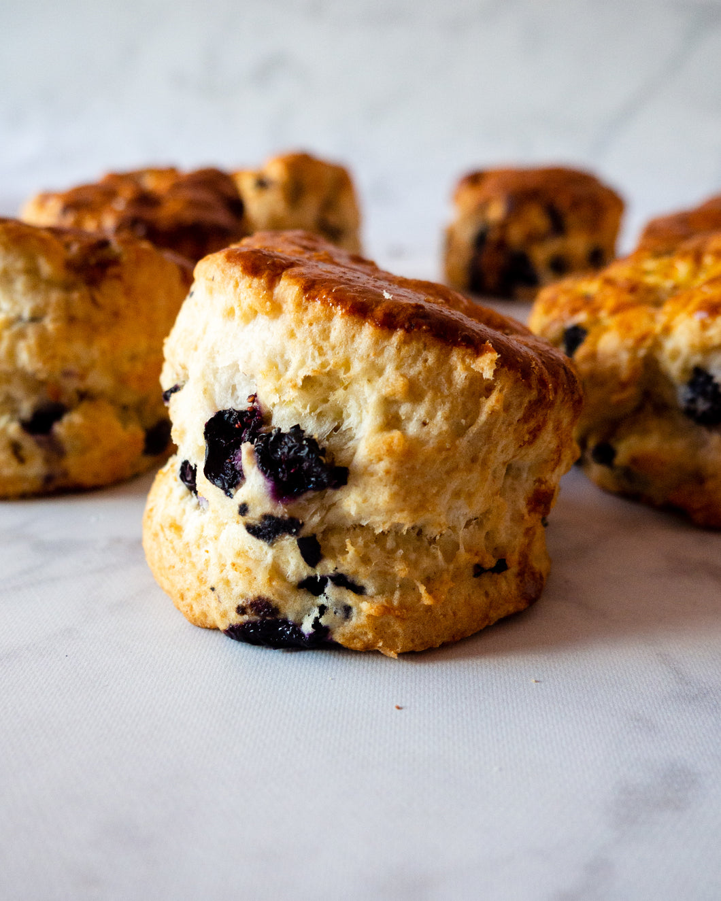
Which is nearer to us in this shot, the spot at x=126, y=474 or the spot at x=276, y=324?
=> The spot at x=276, y=324.
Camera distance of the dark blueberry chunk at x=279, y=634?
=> 9 inches.
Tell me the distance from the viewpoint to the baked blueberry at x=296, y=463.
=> 8 inches.
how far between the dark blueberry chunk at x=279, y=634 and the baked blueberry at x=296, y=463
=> 1 inch.
